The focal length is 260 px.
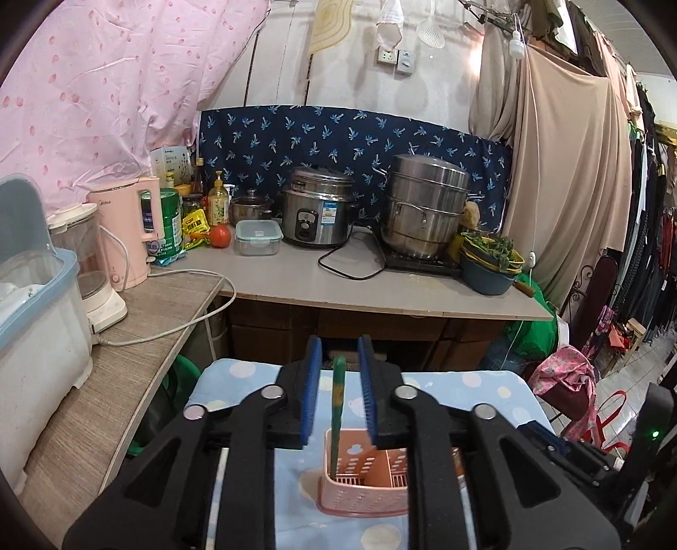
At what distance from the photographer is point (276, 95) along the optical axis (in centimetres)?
95.8

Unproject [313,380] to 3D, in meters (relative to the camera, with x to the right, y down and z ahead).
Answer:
(-0.010, 0.041, 0.094)

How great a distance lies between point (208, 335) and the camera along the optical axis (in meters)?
0.629

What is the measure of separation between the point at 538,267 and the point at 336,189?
1.161 m

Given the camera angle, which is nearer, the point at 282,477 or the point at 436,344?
the point at 282,477

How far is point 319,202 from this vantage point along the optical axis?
2.649ft

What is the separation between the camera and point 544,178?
86.0 cm

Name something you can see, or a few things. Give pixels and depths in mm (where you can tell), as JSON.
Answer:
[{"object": "green utensil", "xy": [337, 415]}, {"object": "wooden shelf", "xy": [126, 368], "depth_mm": 288}, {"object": "pink perforated utensil caddy", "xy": [360, 486]}, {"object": "rice cooker", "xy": [315, 207], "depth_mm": 812}, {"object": "grey counter", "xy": [338, 279], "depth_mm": 724}, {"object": "pink kettle", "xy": [126, 228], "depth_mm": 428}]

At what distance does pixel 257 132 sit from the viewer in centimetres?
95.0

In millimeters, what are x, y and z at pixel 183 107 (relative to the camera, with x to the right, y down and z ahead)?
(-600, -641, 714)

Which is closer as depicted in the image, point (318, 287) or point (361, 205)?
point (318, 287)

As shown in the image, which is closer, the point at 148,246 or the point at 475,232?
the point at 148,246

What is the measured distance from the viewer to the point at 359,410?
15.26 inches

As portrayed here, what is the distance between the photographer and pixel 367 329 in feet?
2.563

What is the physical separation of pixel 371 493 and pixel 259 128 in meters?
1.177

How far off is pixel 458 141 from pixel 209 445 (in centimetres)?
126.0

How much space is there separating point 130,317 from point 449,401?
0.635 meters

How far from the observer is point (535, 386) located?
2.522 ft
